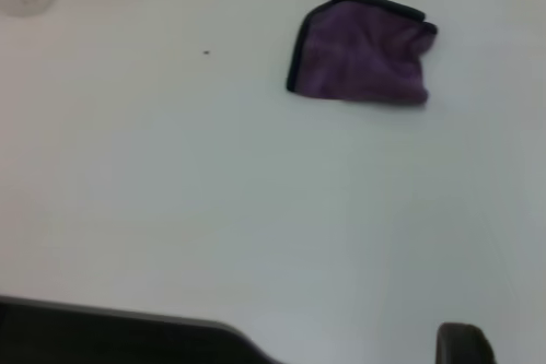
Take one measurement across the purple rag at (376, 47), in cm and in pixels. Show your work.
Actual size ≈ 10.7 cm
Edges: (301, 30), (419, 58)
Size in the image = √((419 - 301)² + (58 - 30)²) = 121 px
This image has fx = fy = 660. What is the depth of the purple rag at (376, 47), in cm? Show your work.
Depth = focal length · actual size / size in the image = 660 · 10.7 / 121 = 58.4 cm
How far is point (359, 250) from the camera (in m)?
0.498
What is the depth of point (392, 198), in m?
0.519
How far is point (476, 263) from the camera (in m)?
0.491
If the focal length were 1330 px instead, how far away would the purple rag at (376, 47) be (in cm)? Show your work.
Depth = focal length · actual size / size in the image = 1330 · 10.7 / 121 = 117.6 cm
